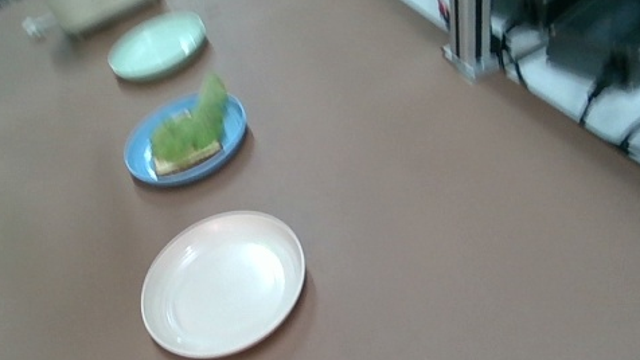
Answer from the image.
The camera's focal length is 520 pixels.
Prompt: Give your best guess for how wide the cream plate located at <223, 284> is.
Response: around 19.6 cm

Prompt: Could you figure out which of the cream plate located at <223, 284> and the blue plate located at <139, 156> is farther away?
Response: the blue plate

